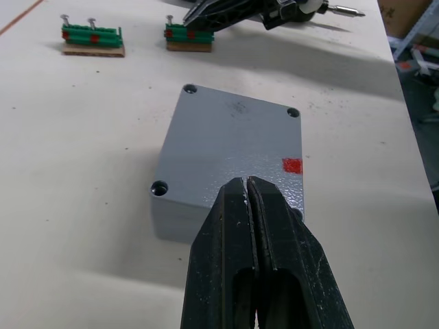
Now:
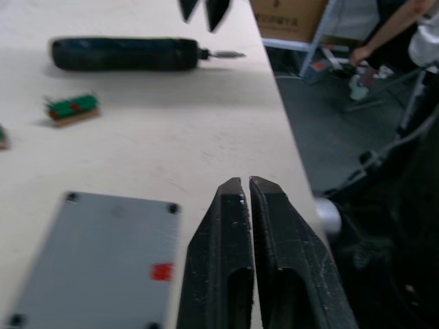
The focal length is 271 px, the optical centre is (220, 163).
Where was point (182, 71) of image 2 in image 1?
[294, 23]
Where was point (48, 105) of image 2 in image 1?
[165, 25]
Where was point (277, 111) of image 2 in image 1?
[394, 83]
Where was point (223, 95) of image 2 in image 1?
[336, 55]
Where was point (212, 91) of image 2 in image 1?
[325, 49]
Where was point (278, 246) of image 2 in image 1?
on the gripper
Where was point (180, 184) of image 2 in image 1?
hidden
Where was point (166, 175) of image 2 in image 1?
hidden
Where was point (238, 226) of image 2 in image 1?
on the gripper
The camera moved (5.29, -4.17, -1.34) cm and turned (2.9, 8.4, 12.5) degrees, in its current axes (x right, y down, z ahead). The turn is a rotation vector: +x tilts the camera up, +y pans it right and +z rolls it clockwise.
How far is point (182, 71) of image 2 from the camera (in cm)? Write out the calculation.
Same point in image 1: (294, 23)
Lens distortion: small
With the camera's turn undone = (294, 23) rotated by (-2.9, -8.4, -12.5) degrees = (223, 35)
Shift in x = 223 − 182 = 41 px
Pixels from centre = 223 − 220 = 3 px
Depth = (focal length × move right − pixels from centre × move ahead) / shift = (271 × 5.29 − 3 × (-1.34)) / 41 = (1433.59 − (-4.02)) / 41 = 1437.61 / 41 = 35.1 cm
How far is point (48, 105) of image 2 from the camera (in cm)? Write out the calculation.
Same point in image 1: (165, 25)
Lens distortion: small
With the camera's turn undone = (165, 25) rotated by (-2.9, -8.4, -12.5) degrees = (96, 55)
Shift in y = 55 − 105 = -50 px
Pixels from centre = 55 − 163 = -108 px
Depth = (focal length × move down − pixels from centre × move ahead) / shift = (271 × (-4.17) − (-108) × (-1.34)) / (-50) = (-1130.07 − 144.72) / (-50) = -1274.79 / (-50) = 25.5 cm
